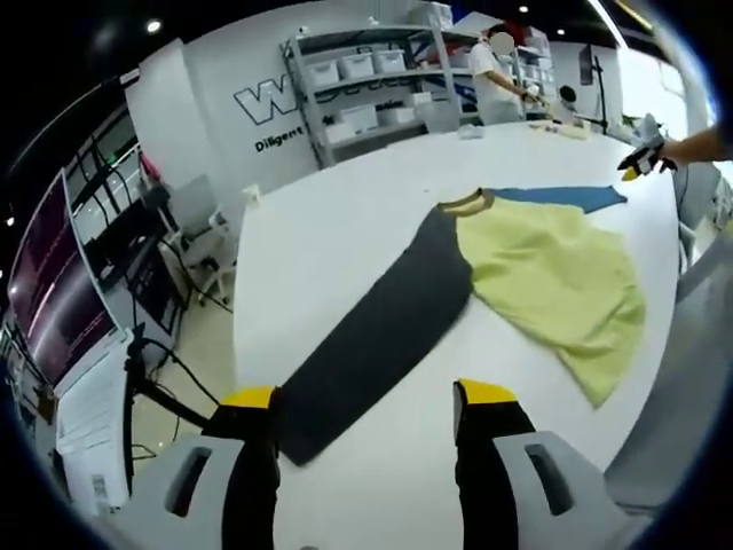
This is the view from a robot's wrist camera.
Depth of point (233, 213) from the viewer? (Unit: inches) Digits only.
83.6
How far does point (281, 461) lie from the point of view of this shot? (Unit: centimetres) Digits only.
17.9
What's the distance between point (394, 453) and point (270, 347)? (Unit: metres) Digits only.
0.211
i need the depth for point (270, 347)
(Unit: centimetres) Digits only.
30.1
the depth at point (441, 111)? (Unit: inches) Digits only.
77.7
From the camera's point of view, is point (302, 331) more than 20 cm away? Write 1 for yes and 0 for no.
1
